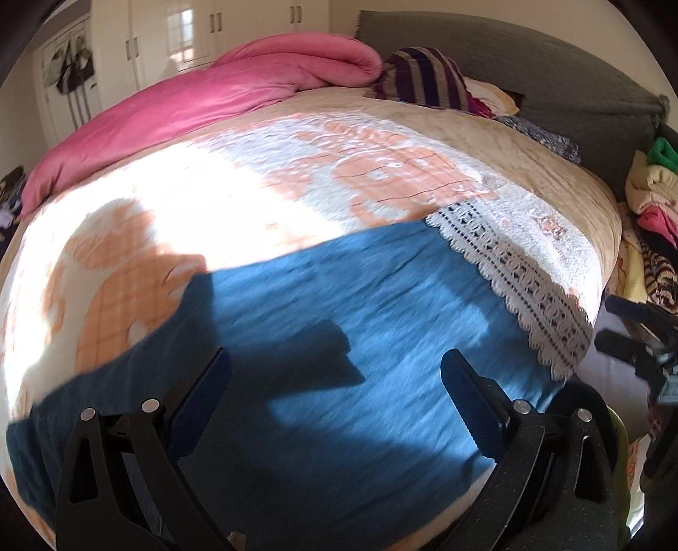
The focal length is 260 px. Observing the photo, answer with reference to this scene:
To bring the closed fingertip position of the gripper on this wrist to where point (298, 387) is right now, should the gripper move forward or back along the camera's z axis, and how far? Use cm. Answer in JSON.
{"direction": "forward", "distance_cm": 2.1}

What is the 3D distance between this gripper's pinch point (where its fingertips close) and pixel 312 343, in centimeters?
4.5

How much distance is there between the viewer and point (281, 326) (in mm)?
179

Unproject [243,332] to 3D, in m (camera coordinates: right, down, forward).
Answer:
(-0.066, 0.038, 0.174)

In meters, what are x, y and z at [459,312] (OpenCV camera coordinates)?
(0.094, 0.025, 0.183)

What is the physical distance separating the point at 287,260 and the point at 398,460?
17.5 cm

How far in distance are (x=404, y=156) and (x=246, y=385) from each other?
38.9 centimetres

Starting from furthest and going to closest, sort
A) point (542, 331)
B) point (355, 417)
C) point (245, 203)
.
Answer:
1. point (245, 203)
2. point (542, 331)
3. point (355, 417)

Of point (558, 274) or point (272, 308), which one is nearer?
point (272, 308)

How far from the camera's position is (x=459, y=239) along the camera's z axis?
224 millimetres

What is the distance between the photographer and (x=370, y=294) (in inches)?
7.77

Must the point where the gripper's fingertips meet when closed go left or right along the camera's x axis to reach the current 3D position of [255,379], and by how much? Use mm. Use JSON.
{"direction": "left", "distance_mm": 52}

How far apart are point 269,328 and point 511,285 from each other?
0.661ft

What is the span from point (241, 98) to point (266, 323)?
2.561 feet

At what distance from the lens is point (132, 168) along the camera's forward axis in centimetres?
41.6

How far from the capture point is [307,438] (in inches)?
5.13

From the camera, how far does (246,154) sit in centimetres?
39.3

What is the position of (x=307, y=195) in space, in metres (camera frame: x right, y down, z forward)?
(-0.035, -0.103, 0.304)

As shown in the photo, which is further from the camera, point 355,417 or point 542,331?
point 542,331

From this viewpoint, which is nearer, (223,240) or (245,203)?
(223,240)

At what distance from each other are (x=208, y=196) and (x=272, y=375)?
265 millimetres

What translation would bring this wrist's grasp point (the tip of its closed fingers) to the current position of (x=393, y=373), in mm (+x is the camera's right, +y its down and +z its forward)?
(36, 26, 27)

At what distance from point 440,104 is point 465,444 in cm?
103.7

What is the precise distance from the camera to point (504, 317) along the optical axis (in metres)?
0.177

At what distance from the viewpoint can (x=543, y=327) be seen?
165 mm

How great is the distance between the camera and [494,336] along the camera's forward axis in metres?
0.169

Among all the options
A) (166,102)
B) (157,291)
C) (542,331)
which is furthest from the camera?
(166,102)
